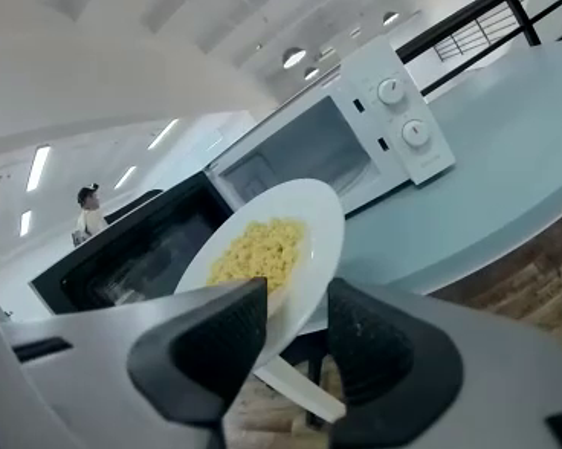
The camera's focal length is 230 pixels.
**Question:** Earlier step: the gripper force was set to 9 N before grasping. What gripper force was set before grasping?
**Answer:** 9 N

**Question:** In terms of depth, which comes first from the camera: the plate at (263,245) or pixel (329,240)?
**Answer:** Pixel (329,240).

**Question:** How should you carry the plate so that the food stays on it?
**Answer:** Keep it level and move slowly.

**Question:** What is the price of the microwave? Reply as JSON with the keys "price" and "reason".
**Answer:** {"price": null, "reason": "The price can't be told from the photo."}

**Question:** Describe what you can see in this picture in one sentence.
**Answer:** A gripper holds a white plate of yellow food in front of an open white microwave on a light blue table, with a person in the background.

